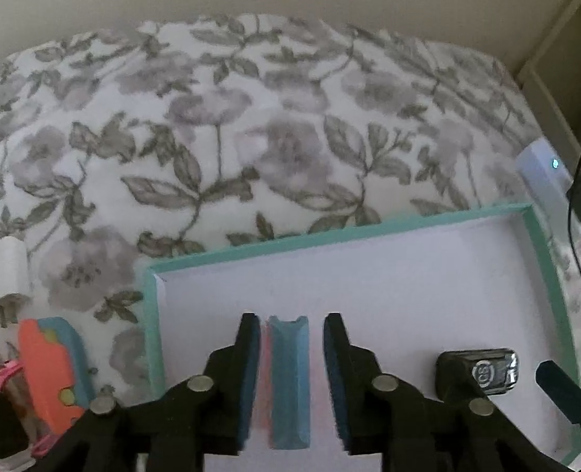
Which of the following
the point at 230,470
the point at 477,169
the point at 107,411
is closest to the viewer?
the point at 107,411

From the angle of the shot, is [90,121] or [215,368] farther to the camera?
[90,121]

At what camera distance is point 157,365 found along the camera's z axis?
0.15m

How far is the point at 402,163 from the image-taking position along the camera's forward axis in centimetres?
24.5

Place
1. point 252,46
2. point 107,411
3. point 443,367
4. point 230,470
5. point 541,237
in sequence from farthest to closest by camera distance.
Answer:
point 252,46, point 541,237, point 443,367, point 230,470, point 107,411

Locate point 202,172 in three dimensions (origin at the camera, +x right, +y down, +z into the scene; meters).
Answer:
(-0.061, -0.044, 0.214)

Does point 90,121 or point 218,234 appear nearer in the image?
point 218,234

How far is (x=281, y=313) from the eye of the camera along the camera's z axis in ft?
0.61

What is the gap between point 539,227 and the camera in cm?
20.8

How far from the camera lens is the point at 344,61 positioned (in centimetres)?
28.5

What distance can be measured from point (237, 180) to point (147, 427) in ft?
0.58

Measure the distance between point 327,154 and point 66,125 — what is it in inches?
8.94

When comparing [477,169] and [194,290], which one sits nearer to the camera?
[194,290]

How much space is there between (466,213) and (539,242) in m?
0.09

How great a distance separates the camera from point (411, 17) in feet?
1.14

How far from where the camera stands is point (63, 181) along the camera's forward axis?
20.2 cm

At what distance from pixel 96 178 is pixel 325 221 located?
0.559ft

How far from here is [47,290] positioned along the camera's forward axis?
0.565ft

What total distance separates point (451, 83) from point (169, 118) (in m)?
0.30

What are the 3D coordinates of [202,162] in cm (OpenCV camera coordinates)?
(-6.1, -5.2, 21.7)

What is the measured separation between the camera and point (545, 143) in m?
0.26

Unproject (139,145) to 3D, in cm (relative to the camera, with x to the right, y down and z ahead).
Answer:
(-11.3, -6.9, 21.7)

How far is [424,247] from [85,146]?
272mm
